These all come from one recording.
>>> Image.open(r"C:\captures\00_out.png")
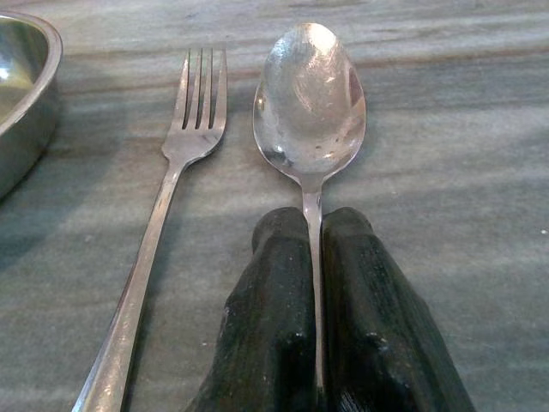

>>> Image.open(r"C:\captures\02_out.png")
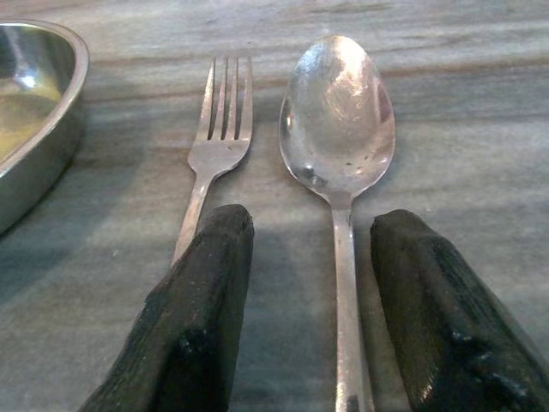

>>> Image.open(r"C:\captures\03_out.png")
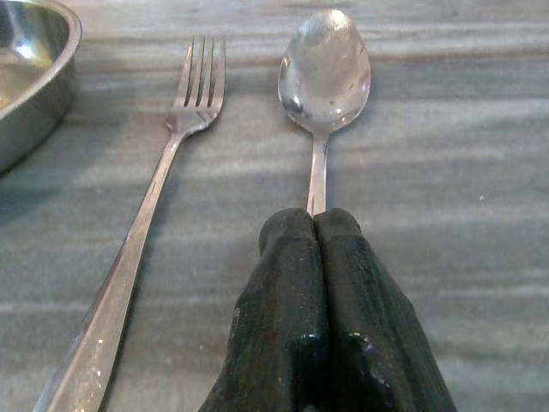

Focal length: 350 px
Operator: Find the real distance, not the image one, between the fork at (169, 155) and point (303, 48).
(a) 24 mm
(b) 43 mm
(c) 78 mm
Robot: c
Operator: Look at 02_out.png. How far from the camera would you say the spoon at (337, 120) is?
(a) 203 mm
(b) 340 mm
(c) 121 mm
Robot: c
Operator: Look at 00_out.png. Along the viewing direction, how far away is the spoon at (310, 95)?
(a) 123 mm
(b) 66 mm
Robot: a
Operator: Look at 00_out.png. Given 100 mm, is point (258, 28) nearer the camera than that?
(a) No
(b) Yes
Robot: a
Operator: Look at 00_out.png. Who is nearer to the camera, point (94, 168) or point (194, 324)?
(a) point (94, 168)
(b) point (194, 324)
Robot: b
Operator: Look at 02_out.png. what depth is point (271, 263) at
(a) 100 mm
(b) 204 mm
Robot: a
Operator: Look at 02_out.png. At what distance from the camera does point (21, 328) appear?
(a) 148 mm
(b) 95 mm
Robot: b
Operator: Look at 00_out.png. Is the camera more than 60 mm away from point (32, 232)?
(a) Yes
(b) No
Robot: a
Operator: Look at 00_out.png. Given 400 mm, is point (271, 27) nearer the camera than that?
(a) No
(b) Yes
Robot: b
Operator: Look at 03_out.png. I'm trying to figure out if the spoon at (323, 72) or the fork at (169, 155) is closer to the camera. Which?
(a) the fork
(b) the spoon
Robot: a
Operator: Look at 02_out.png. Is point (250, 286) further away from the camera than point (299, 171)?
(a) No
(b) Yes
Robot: a
